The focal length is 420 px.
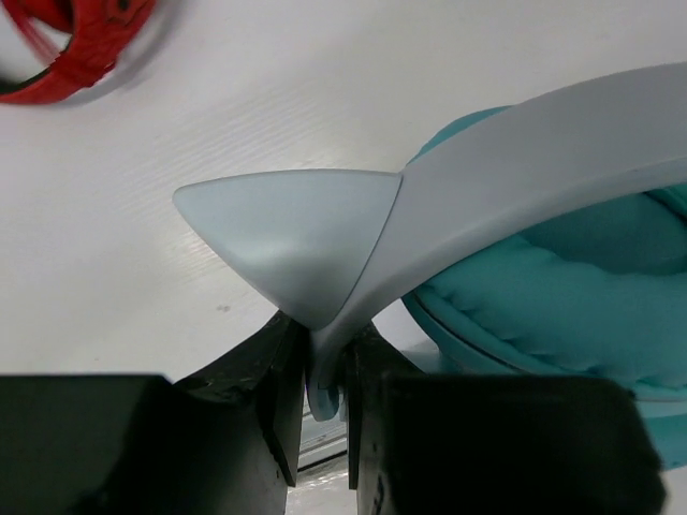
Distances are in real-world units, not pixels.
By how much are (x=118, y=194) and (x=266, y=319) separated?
0.466ft

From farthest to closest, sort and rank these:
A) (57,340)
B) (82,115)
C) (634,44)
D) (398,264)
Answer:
(57,340), (82,115), (634,44), (398,264)

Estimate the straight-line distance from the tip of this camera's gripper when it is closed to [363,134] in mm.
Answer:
169

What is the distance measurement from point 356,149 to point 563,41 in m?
0.144

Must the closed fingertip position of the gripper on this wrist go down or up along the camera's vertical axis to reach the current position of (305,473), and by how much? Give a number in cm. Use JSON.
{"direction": "down", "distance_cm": 15.3}

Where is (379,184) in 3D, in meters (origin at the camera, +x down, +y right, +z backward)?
(-0.019, 0.009, -0.102)

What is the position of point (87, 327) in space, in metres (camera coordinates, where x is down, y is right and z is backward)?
(0.052, -0.202, -0.330)

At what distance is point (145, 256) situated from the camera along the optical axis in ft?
1.031

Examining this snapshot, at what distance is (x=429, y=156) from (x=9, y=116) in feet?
1.133

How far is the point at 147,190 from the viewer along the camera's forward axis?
0.305 metres

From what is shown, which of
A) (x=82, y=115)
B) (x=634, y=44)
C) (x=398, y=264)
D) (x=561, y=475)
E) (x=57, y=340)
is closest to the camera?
(x=561, y=475)

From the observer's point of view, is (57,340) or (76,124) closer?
(76,124)

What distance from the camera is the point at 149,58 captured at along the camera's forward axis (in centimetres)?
28.8

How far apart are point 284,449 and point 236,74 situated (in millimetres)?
264

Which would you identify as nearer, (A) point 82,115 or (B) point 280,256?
(B) point 280,256

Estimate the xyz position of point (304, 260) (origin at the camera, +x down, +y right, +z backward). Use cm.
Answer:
(0.0, -1.0, -10.5)

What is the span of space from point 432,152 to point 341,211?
0.083ft

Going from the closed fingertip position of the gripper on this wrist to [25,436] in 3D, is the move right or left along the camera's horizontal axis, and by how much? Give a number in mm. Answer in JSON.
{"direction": "left", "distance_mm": 18}

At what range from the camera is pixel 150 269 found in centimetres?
31.6

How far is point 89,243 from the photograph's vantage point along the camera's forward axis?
317 millimetres

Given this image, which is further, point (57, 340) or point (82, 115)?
point (57, 340)

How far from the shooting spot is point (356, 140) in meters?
0.284

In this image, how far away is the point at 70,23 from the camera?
239mm

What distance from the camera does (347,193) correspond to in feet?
0.337

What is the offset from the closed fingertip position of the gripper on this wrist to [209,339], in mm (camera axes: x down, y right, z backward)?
(43, -96, -172)

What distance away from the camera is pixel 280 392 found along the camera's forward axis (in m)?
0.083

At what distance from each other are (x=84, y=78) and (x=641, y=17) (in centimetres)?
34.2
